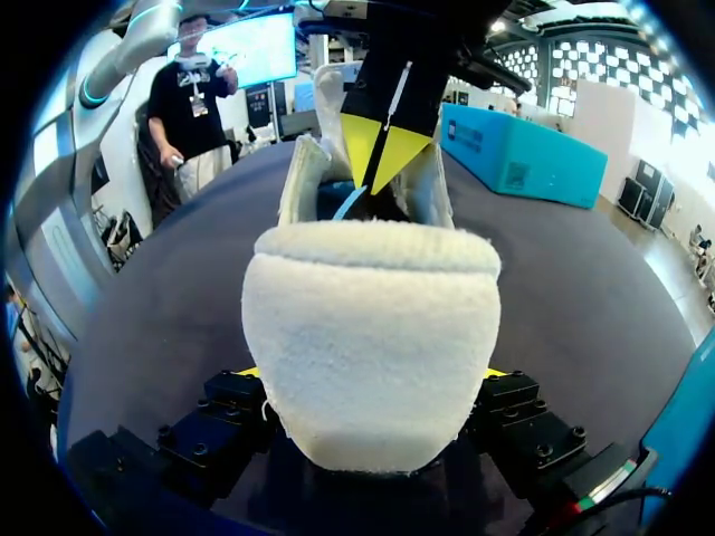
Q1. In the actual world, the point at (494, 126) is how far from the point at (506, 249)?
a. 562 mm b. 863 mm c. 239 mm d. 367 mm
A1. c

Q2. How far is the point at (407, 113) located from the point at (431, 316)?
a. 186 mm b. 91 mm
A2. b

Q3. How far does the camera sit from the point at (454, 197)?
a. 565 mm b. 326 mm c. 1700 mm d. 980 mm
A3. b

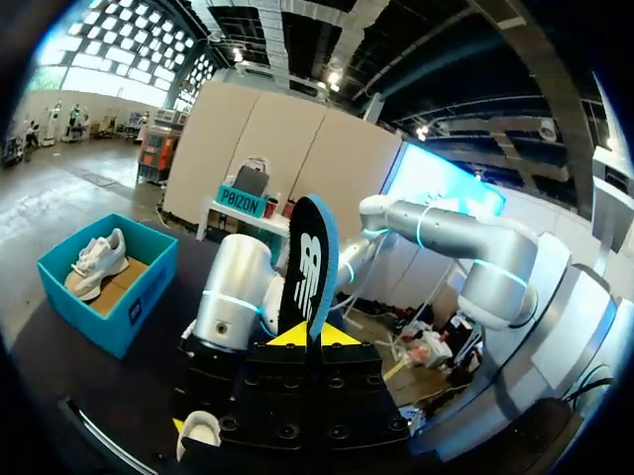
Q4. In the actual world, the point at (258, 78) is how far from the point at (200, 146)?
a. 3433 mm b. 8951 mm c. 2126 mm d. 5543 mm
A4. d

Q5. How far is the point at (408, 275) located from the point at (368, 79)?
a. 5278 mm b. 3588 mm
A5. a

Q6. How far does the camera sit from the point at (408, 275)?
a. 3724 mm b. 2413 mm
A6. b

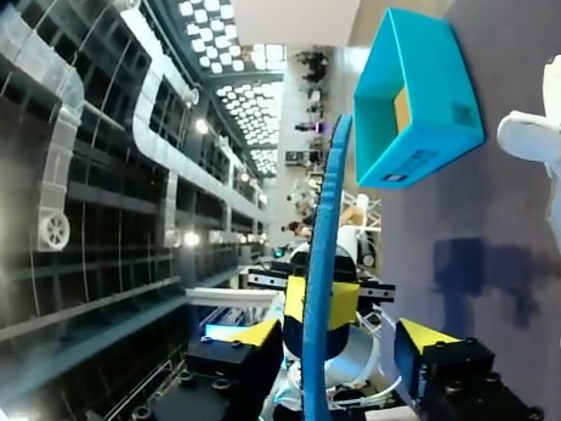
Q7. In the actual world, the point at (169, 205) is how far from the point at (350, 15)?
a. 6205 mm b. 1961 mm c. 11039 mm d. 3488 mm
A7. a

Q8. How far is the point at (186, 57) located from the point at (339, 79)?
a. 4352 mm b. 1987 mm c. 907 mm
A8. a

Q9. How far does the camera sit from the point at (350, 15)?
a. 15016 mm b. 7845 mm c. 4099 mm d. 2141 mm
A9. c

